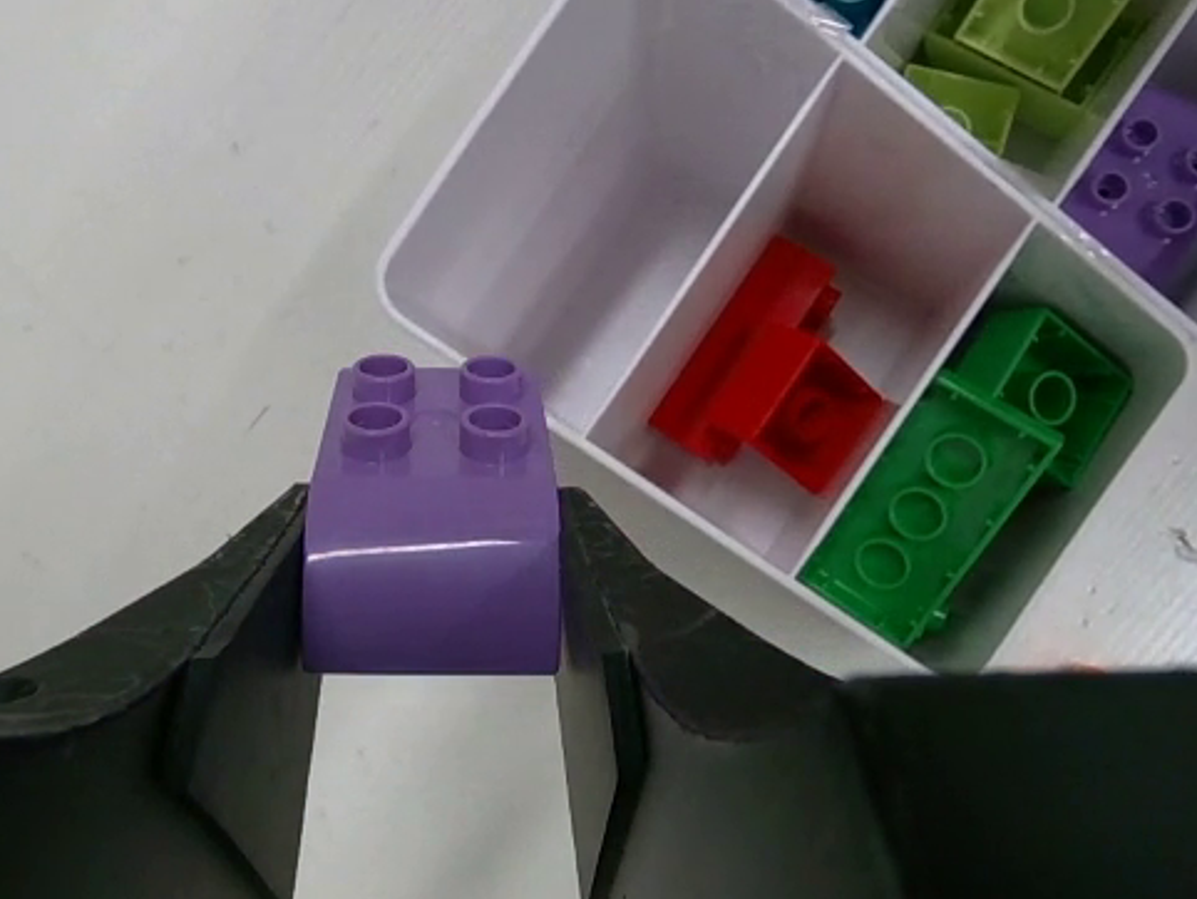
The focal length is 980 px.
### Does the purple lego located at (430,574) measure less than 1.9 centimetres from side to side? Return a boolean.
False

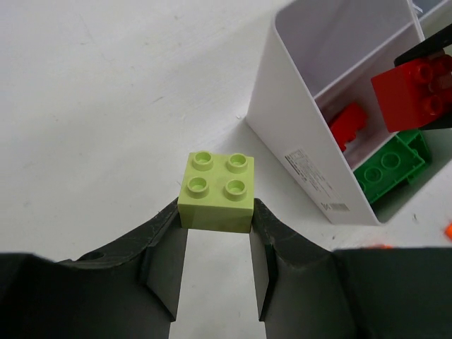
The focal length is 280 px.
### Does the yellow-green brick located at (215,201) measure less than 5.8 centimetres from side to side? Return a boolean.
True

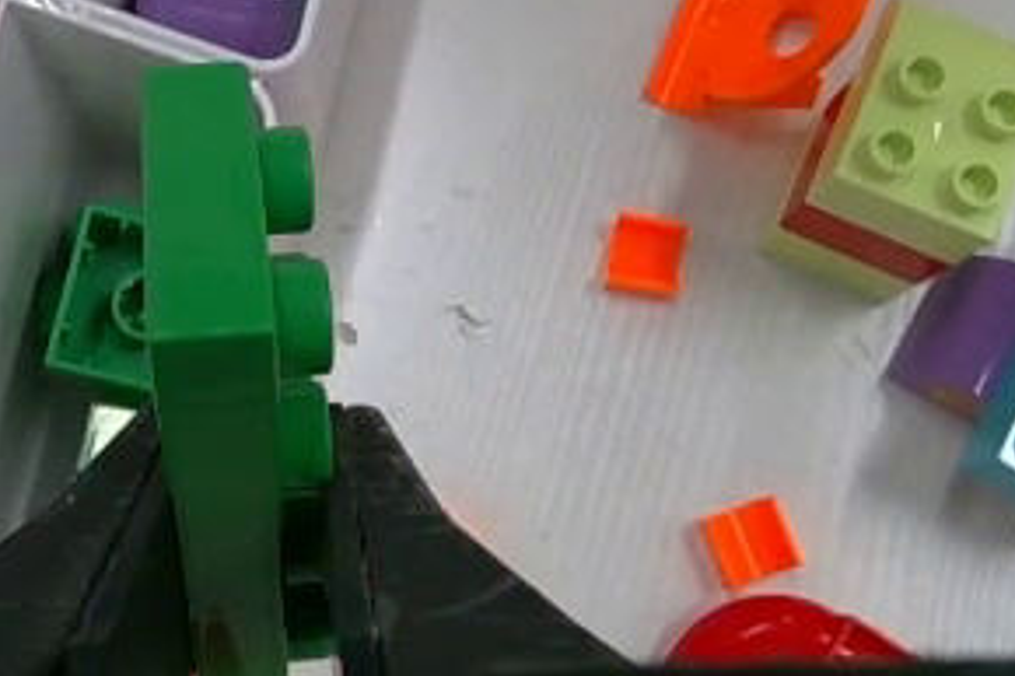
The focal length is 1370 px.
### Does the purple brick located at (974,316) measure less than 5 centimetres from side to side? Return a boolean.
True

